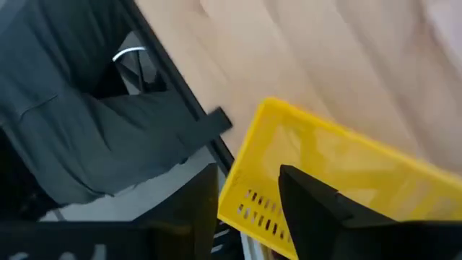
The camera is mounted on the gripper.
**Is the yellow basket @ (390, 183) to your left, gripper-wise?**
No

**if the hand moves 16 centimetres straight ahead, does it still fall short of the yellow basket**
No

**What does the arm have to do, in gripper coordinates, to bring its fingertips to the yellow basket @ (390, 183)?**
13.3 centimetres right / 6.1 centimetres down / 8.4 centimetres forward

